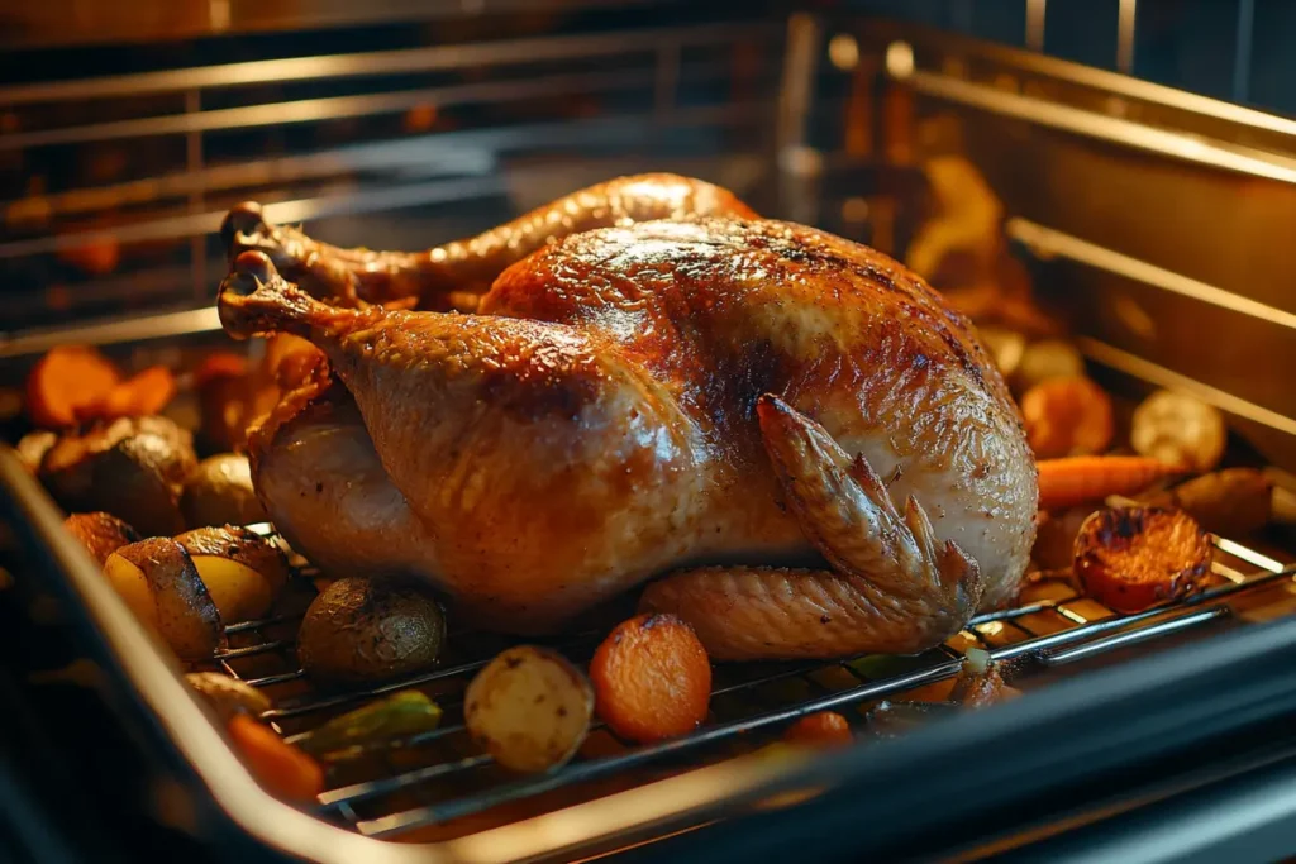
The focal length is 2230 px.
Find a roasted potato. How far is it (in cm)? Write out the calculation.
Pixel: (123, 472)
Edge pixels: (41, 467), (185, 476)
Size in pixels = √((185 − 41)² + (476 − 467)²) = 144 px
Real size ≈ 5.9 cm
Depth = focal length × real size / size in pixels = 2230 × 5.9 / 144 = 91.4 cm
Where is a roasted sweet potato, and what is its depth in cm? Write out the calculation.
Pixel: (1139, 555)
Edge pixels: (1075, 562), (1209, 550)
Size in pixels = √((1209 − 1075)² + (562 − 550)²) = 135 px
Real size ≈ 5.2 cm
Depth = focal length × real size / size in pixels = 2230 × 5.2 / 135 = 85.9 cm
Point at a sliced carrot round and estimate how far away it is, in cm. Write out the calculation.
Pixel: (651, 679)
Edge pixels: (648, 741), (654, 614)
Size in pixels = √((654 − 648)² + (741 − 614)²) = 127 px
Real size ≈ 4.3 cm
Depth = focal length × real size / size in pixels = 2230 × 4.3 / 127 = 75.5 cm
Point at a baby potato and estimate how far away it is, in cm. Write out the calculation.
Pixel: (370, 633)
Edge pixels: (298, 640), (444, 624)
Size in pixels = √((444 − 298)² + (640 − 624)²) = 147 px
Real size ≈ 5.2 cm
Depth = focal length × real size / size in pixels = 2230 × 5.2 / 147 = 78.9 cm
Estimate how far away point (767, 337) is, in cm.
80.1
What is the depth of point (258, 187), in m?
1.215
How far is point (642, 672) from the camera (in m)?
0.753
